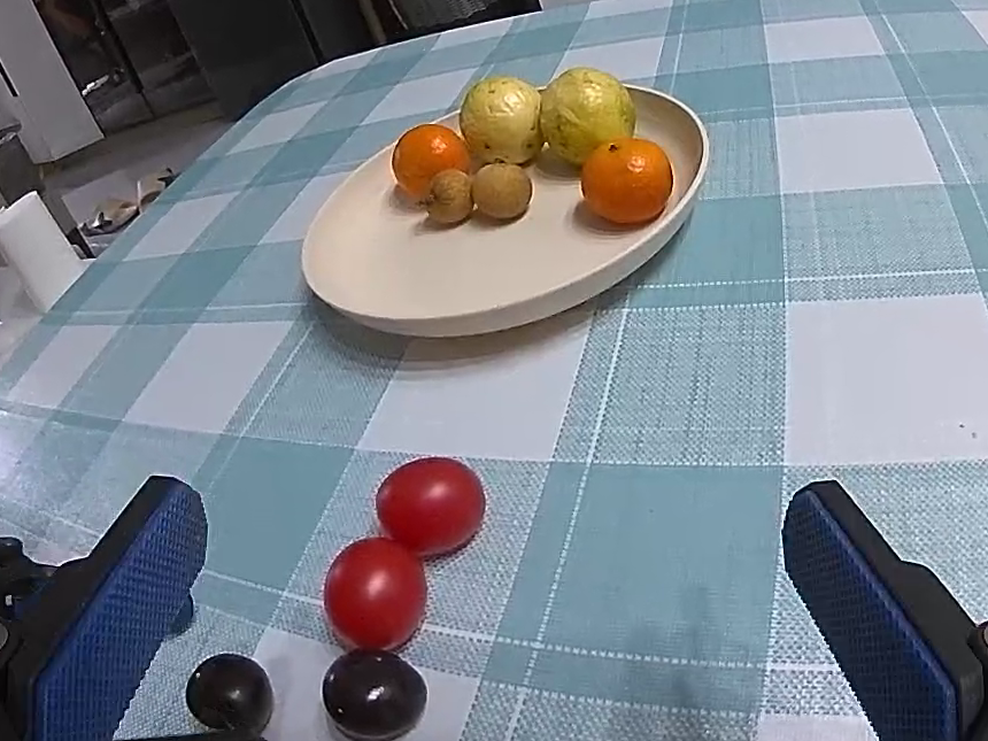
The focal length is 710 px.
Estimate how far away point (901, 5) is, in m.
0.418
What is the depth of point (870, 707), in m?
0.074
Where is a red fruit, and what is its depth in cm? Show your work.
Pixel: (433, 502)
Endpoints: (397, 469), (469, 540)
Apparent size = √((469 - 397)² + (540 - 469)²) = 101 px
Physical size ≈ 2.9 cm
Distance = focal length × physical size / apparent size = 710 × 2.9 / 101 = 20.4 cm
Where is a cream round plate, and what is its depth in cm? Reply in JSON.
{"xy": [388, 269], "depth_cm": 33.8}
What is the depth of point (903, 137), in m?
0.296
